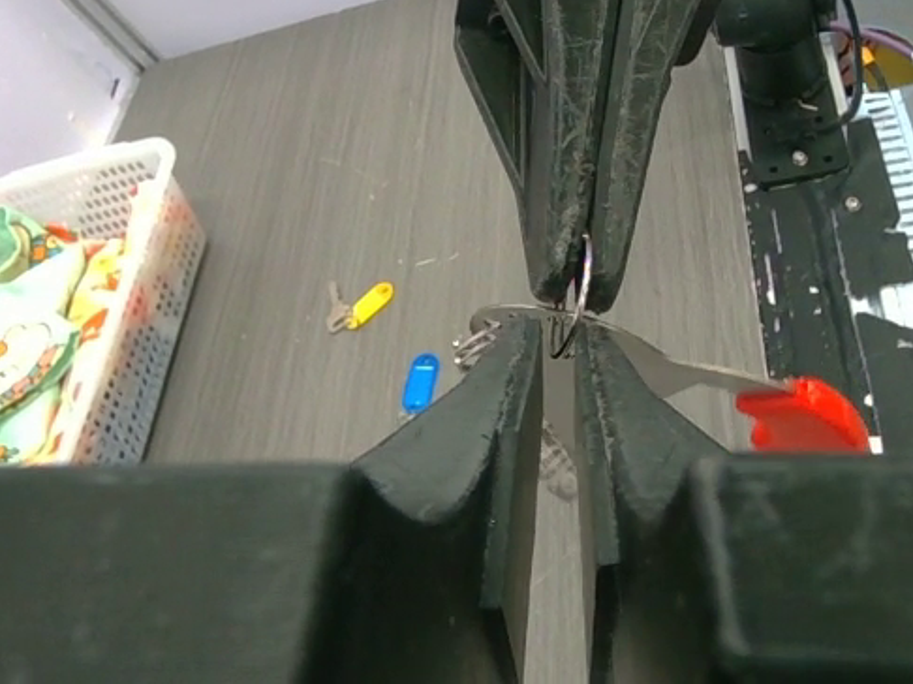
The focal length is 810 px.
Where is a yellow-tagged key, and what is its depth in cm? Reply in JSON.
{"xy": [382, 294], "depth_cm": 67.4}
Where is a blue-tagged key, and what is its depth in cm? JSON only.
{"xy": [425, 365], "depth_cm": 61.9}
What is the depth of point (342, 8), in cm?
97.2
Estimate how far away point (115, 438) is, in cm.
61.6
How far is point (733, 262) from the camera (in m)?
0.59
